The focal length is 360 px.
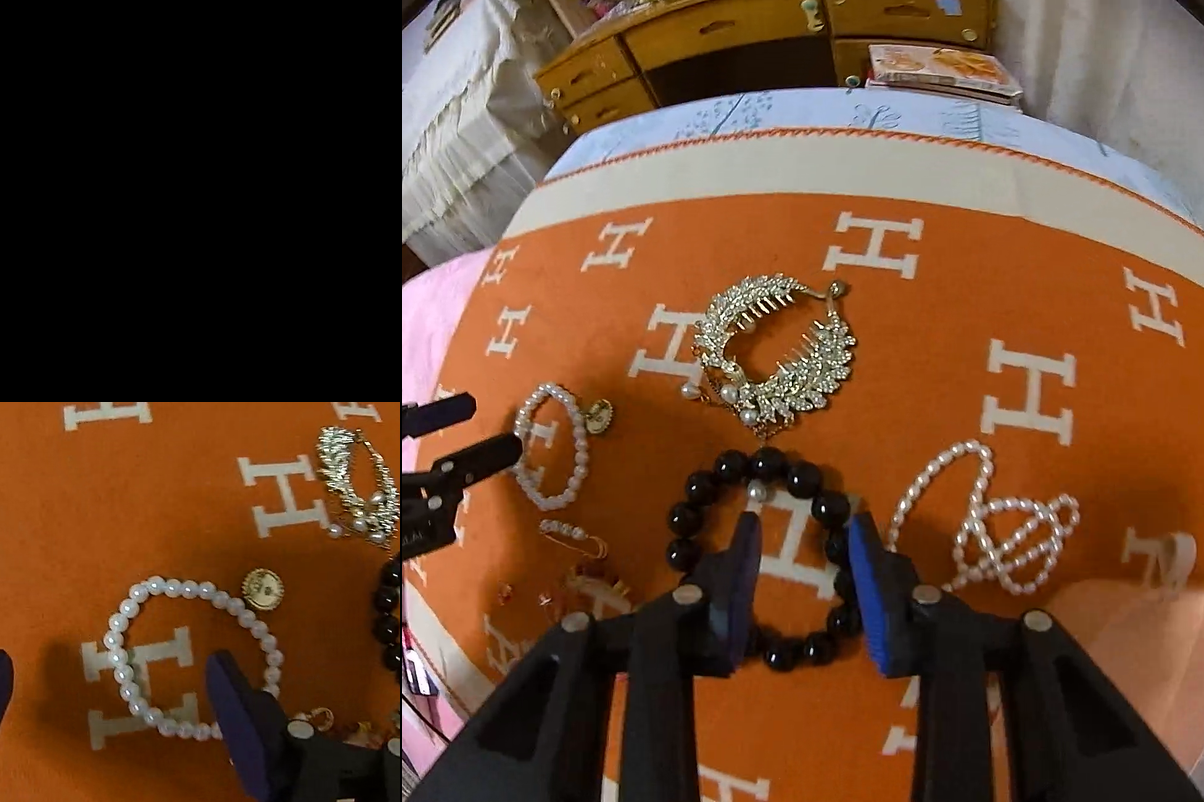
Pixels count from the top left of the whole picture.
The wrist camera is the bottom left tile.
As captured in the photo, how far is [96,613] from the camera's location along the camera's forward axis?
14.5 cm

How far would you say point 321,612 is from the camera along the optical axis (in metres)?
0.173

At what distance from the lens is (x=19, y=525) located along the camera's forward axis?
0.142 metres

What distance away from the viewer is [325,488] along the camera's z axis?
19.0 cm

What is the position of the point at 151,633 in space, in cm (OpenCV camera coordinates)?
(-2.0, 1.3, 15.0)

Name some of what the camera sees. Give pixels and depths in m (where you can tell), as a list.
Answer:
- white pearl bracelet [183,631]
- orange blanket [47,473]: 0.150 m

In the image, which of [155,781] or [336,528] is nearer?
[155,781]

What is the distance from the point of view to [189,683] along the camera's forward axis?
0.150 meters

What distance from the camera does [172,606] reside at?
155 millimetres

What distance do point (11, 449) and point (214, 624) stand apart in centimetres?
12.8

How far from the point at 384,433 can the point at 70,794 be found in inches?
11.31

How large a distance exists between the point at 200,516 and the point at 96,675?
0.085m

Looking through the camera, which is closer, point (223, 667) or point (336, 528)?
point (223, 667)

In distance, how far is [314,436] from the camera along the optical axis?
0.197 metres

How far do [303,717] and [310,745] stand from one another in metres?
0.081

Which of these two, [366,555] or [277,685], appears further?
[366,555]

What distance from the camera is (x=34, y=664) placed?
13.4cm

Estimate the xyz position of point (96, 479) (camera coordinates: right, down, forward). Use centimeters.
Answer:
(-4.6, -5.7, 15.6)
